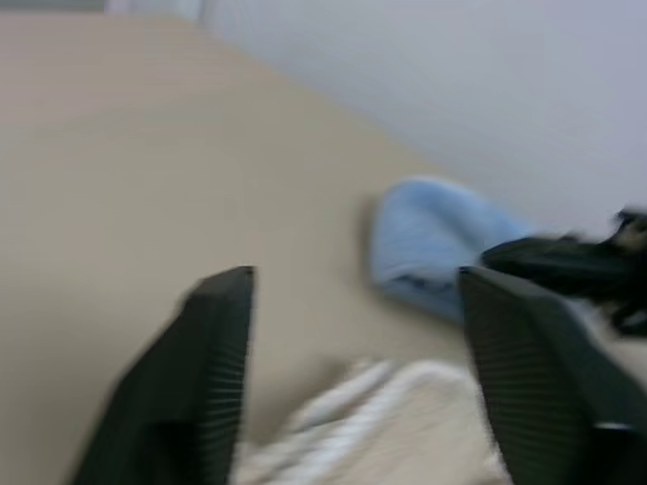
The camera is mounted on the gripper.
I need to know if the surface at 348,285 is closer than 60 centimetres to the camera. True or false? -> true
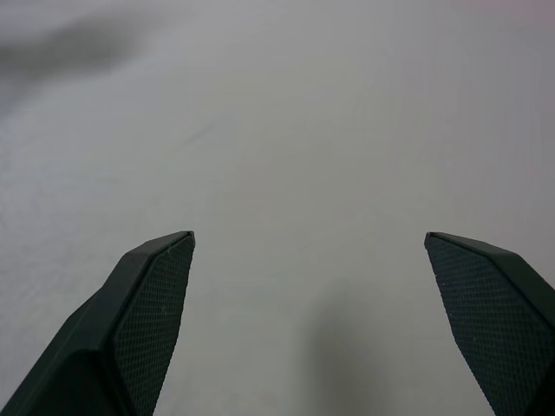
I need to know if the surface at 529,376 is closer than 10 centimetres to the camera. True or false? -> true
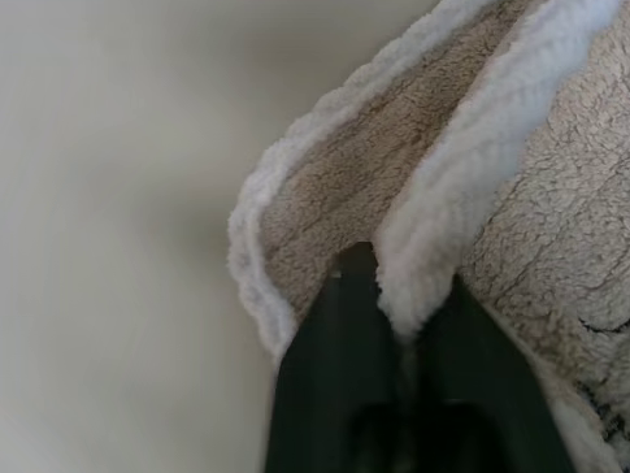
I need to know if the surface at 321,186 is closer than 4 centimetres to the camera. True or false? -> false
